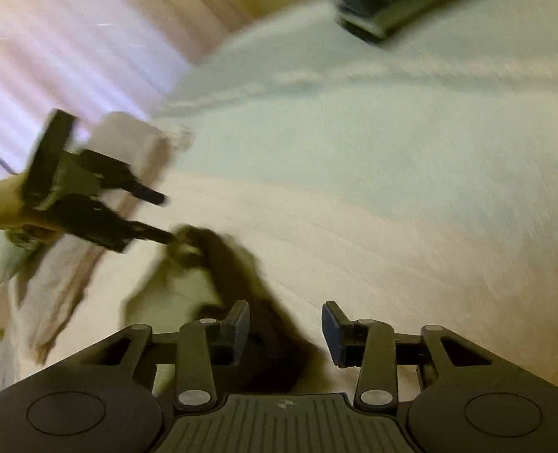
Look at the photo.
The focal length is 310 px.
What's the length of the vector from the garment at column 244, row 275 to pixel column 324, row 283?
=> Approx. 105 mm.
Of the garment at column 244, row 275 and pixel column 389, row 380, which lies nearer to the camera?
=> Pixel column 389, row 380.
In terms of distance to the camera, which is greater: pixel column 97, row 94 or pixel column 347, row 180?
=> Pixel column 97, row 94.
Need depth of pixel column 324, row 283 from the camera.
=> Approx. 288 mm.
